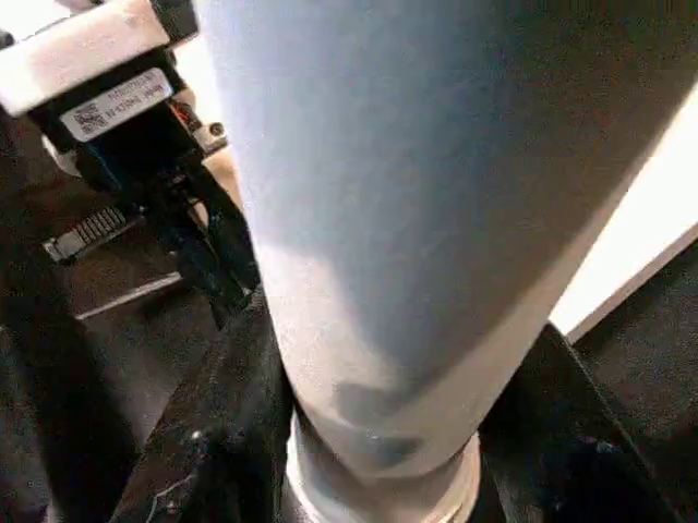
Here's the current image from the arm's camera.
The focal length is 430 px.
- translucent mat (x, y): can't see any translucent mat
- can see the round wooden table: no
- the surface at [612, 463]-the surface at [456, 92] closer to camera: the surface at [456, 92]
